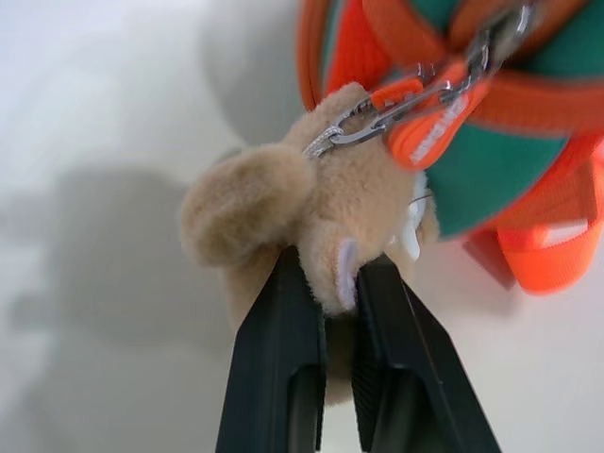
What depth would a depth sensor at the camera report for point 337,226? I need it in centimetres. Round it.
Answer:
About 7 centimeters.
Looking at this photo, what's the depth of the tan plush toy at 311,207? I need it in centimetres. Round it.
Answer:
About 8 centimeters.
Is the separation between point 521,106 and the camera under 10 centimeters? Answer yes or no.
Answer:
Yes.
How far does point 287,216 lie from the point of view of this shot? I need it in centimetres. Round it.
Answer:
About 8 centimeters.
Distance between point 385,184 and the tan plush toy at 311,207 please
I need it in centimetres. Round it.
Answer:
About 2 centimeters.
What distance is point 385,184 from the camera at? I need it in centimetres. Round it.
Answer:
About 8 centimeters.
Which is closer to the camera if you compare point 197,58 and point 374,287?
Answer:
Point 374,287.
